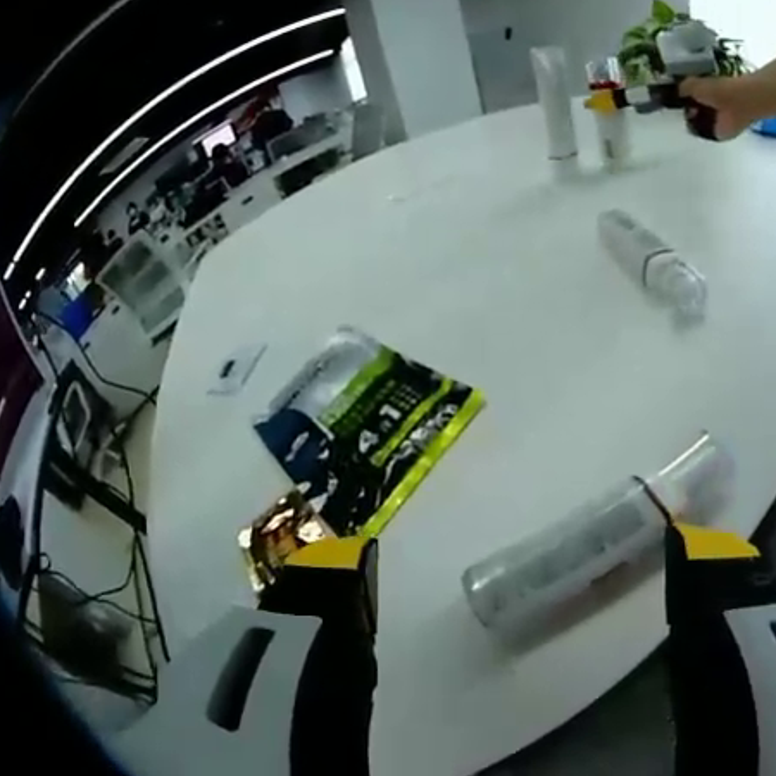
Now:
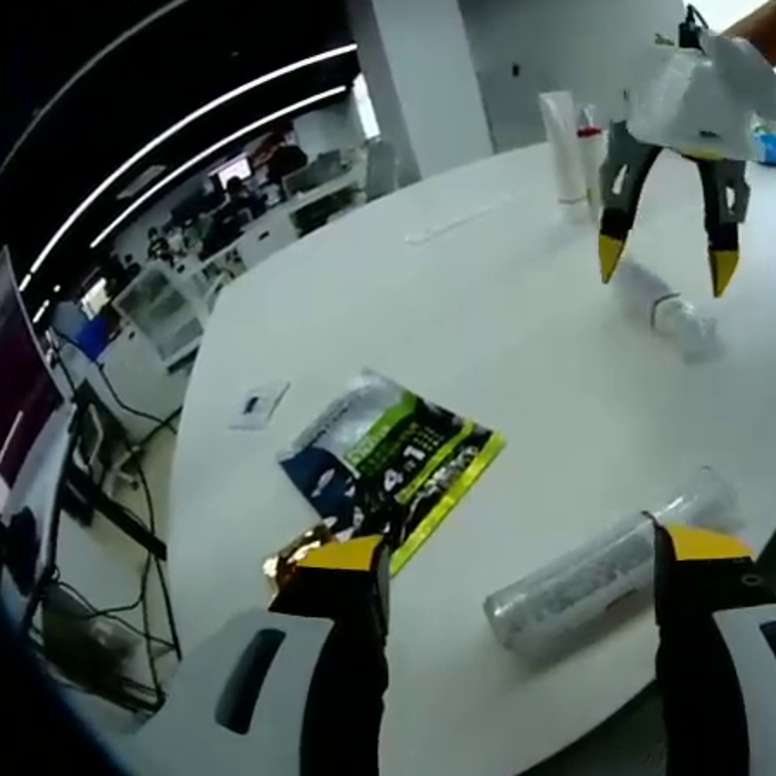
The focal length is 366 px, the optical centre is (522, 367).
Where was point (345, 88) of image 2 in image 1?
[333, 52]
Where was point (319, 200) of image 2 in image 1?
[304, 163]
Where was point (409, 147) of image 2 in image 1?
[397, 109]
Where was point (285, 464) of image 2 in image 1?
[259, 429]
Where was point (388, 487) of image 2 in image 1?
[363, 448]
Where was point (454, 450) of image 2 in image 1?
[432, 409]
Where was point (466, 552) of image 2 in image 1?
[443, 519]
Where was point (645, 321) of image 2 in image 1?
[637, 278]
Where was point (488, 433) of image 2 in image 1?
[468, 390]
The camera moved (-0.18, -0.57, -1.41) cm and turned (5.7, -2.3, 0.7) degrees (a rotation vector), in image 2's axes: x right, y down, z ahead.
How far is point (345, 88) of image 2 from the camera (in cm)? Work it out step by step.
Match in image 1: (333, 52)
Lens distortion: too large to triangulate
Estimated depth ≈ 351.6 cm
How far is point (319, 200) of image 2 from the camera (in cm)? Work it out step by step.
Match in image 1: (304, 163)
Lens distortion: too large to triangulate
Estimated depth ≈ 203.5 cm
